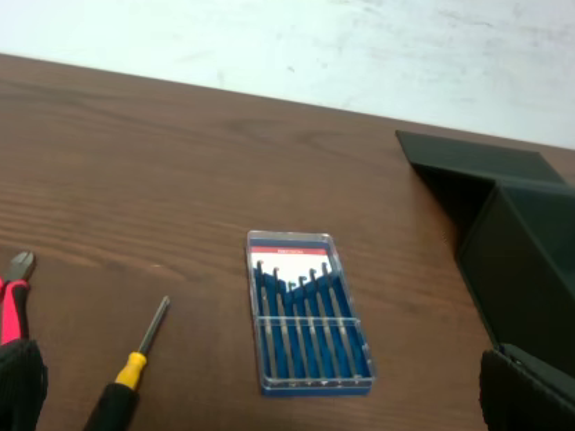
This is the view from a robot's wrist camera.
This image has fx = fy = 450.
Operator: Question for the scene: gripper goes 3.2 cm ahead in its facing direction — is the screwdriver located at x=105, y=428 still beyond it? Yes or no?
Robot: Yes
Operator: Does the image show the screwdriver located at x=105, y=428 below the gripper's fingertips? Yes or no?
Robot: Yes
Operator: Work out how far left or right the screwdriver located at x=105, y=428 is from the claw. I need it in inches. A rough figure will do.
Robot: Left by 3 in
